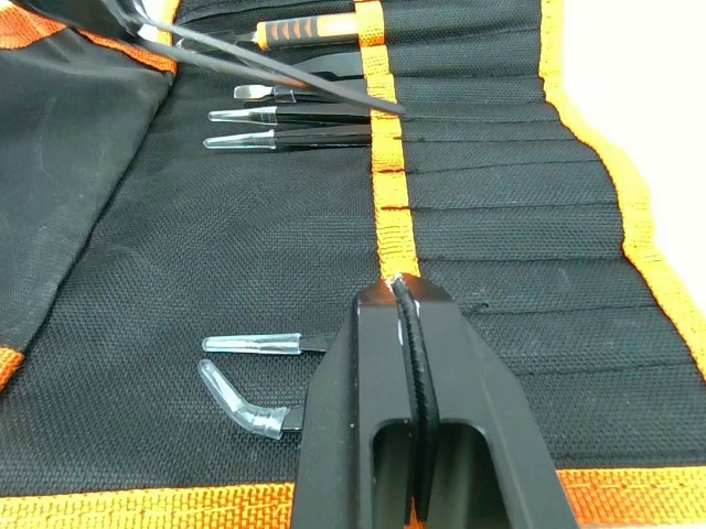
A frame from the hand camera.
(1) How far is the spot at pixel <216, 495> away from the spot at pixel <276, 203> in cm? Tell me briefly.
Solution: roughly 7.9 cm
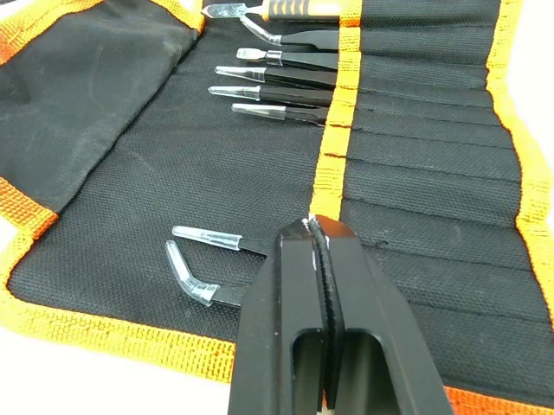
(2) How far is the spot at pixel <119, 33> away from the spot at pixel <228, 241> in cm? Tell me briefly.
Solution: roughly 12.5 cm
